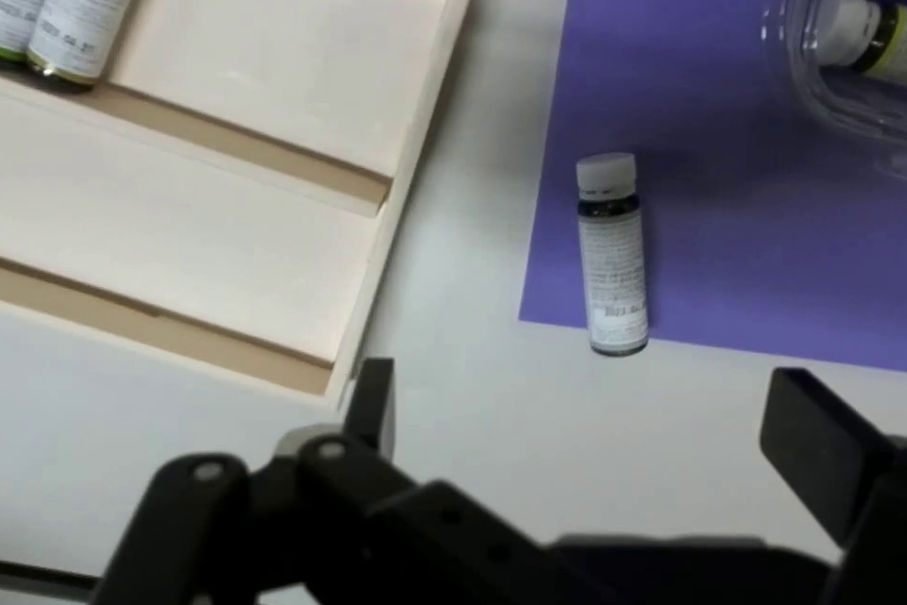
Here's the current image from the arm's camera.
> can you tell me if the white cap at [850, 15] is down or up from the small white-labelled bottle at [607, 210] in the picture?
Up.
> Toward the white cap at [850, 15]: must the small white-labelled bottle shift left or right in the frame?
Right.
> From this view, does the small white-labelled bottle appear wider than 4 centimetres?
No.
